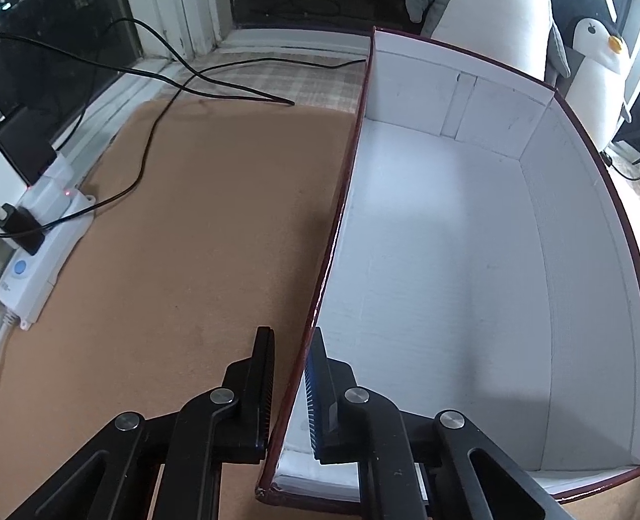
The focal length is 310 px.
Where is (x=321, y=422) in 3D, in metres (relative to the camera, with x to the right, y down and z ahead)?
(0.001, 0.042, 0.073)

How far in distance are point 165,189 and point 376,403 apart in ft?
0.799

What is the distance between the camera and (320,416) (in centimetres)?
7.5

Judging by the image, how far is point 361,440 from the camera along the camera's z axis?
68 mm

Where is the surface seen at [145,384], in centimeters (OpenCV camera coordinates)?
(-10.9, 8.0, 16.3)

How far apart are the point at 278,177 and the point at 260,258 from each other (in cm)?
7.8

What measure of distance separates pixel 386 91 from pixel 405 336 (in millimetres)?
228

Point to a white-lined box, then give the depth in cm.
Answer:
(446, 249), 22.2 cm

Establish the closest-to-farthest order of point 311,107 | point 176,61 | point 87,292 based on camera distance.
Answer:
1. point 87,292
2. point 311,107
3. point 176,61

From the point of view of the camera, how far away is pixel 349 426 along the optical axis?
2.83 inches

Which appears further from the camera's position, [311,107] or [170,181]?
[311,107]

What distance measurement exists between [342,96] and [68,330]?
0.361 meters

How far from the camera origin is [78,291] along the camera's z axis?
18.8cm

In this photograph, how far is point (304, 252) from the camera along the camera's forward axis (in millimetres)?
216

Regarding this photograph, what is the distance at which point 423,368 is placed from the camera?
17.8 cm

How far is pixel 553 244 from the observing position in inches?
8.41

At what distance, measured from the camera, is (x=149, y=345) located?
17.5 centimetres

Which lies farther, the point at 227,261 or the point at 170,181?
the point at 170,181

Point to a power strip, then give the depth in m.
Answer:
(43, 249), 0.175 m
